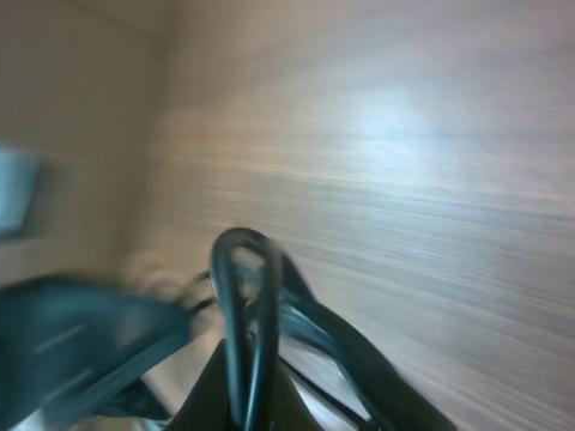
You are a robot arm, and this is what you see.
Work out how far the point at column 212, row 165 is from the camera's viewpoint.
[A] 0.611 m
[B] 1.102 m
A
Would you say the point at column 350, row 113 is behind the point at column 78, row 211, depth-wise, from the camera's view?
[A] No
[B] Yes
A
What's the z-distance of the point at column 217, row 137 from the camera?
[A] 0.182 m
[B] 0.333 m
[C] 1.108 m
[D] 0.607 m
D
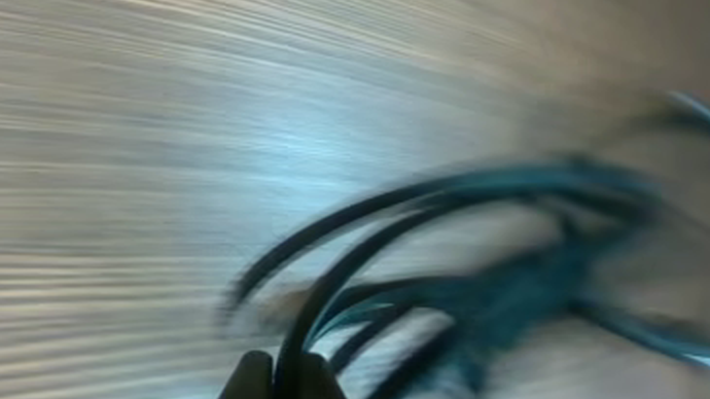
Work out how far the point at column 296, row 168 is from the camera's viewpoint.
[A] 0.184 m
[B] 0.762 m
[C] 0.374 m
C
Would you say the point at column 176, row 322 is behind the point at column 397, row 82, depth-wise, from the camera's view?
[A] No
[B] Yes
A
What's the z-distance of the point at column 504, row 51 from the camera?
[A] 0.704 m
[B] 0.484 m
B
